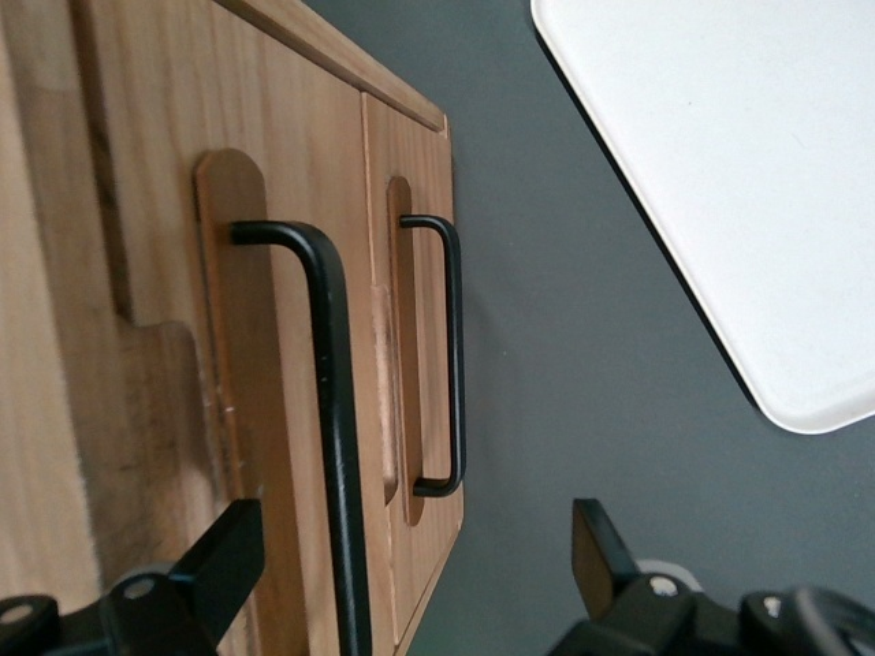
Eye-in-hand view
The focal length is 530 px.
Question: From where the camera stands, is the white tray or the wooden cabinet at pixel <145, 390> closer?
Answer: the wooden cabinet

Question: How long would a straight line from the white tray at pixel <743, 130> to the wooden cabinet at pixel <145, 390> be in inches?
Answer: 15.2 inches

